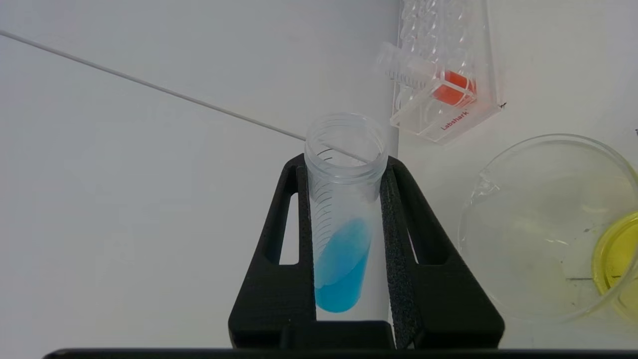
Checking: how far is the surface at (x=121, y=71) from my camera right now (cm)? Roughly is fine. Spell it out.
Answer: thirty-nine centimetres
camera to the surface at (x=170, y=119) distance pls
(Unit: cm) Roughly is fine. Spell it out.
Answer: thirty-nine centimetres
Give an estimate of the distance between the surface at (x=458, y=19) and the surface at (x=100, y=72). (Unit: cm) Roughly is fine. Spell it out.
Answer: forty-two centimetres
